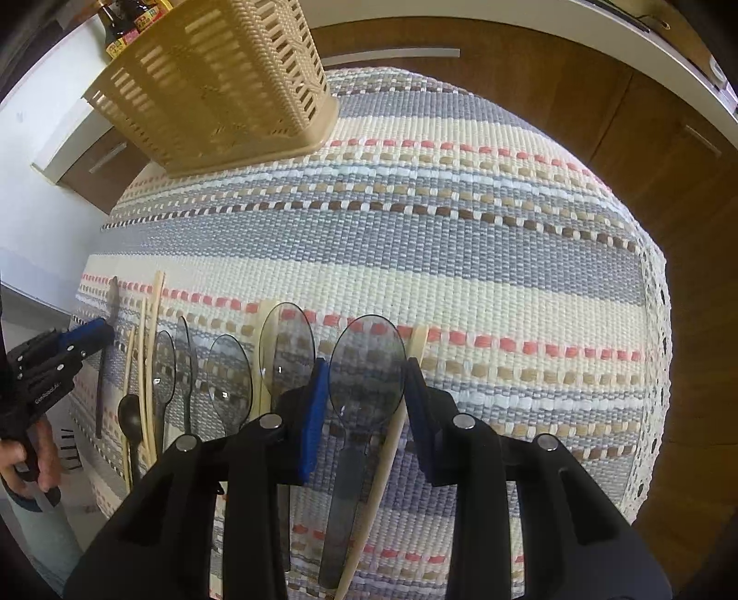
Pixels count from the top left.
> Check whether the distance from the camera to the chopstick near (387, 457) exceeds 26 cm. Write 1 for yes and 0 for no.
0
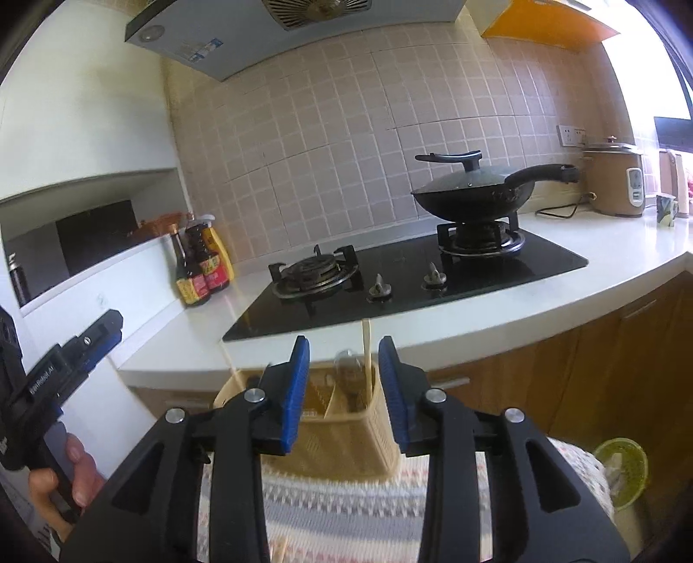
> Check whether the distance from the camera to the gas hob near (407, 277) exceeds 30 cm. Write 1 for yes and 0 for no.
1
